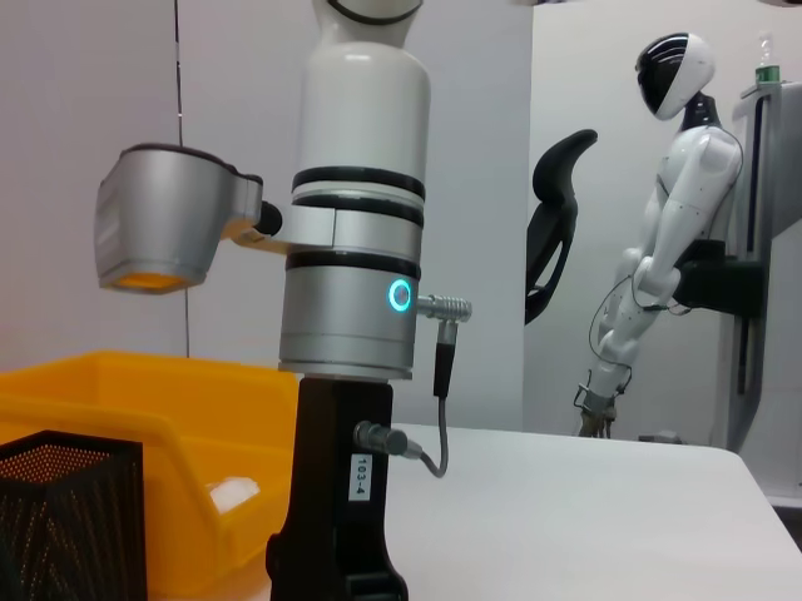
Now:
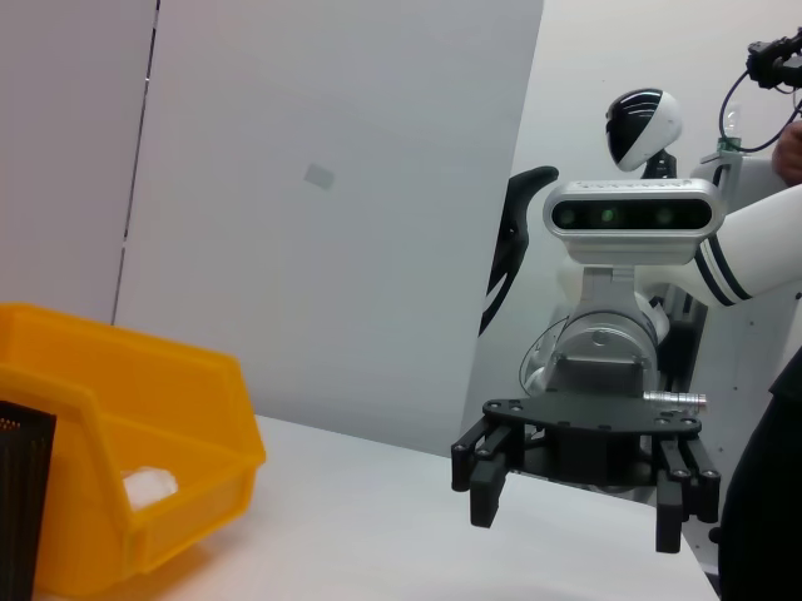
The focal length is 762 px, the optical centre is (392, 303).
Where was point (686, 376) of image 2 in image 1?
[760, 315]
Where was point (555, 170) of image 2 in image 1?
[593, 132]
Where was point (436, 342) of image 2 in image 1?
[486, 324]
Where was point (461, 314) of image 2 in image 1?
[505, 294]
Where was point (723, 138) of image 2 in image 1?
[760, 68]
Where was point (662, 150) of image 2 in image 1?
[698, 93]
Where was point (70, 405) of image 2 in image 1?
[152, 431]
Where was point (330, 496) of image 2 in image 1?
[402, 482]
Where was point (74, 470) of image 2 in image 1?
[165, 487]
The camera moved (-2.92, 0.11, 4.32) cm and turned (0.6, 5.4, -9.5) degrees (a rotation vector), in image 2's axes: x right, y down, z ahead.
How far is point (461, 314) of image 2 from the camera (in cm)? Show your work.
Match in image 1: (505, 294)
Lens distortion: small
Without the rotation = (505, 294) rotated by (-0.6, -5.4, 9.5) degrees = (432, 315)
Shift in x = 432 - 461 = -29 px
Pixels from centre = 432 - 392 = 40 px
Depth = (focal length * move right - pixels from centre * move ahead) / shift = (762 * (-2.92) - 40 * 4.32) / (-29) = (-2225.04 - 172.8) / (-29) = -2397.84 / (-29) = 82.7 cm
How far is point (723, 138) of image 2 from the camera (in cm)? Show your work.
Match in image 1: (760, 68)
Lens distortion: small
Without the rotation = (760, 68) rotated by (-0.6, -5.4, 9.5) degrees = (705, 141)
Shift in x = 705 - 723 = -18 px
Pixels from centre = 705 - 392 = 313 px
Depth = (focal length * move right - pixels from centre * move ahead) / shift = (762 * (-2.92) - 313 * 4.32) / (-18) = (-2225.04 - 1352.16) / (-18) = -3577.2 / (-18) = 198.7 cm
